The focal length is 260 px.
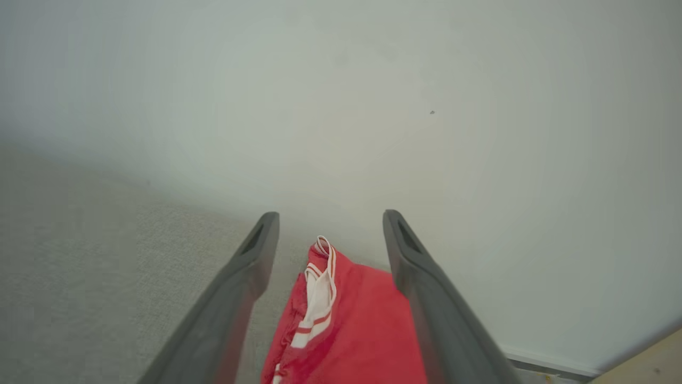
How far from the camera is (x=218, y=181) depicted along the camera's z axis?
46.0 cm

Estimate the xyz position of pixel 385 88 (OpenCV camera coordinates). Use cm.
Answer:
(6.2, -17.8, 37.7)

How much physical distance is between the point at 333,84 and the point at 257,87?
11.4 centimetres

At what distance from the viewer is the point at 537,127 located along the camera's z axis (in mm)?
391

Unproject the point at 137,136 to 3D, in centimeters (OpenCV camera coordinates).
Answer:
(-34.5, -12.5, 42.8)

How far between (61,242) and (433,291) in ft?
1.041

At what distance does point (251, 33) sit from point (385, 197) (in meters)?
0.315

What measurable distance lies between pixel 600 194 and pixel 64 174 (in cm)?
78.8

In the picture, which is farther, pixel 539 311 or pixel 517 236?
pixel 539 311

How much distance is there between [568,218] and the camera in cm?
46.0

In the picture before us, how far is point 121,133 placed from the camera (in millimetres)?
425

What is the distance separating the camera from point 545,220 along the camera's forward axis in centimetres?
46.5

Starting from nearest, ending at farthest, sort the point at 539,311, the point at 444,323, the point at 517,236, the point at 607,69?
1. the point at 444,323
2. the point at 607,69
3. the point at 517,236
4. the point at 539,311

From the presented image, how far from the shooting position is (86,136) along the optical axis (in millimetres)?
430

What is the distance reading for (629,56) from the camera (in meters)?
0.337

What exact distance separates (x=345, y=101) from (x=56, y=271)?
1.213 ft

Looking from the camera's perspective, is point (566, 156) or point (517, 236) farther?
point (517, 236)

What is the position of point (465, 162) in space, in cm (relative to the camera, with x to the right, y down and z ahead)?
(19.9, -7.9, 42.3)

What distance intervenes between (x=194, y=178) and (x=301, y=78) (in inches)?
10.15

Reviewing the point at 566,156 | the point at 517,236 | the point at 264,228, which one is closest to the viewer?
the point at 264,228

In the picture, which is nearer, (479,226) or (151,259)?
(151,259)

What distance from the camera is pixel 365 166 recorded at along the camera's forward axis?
0.434 metres

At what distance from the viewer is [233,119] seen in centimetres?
40.7
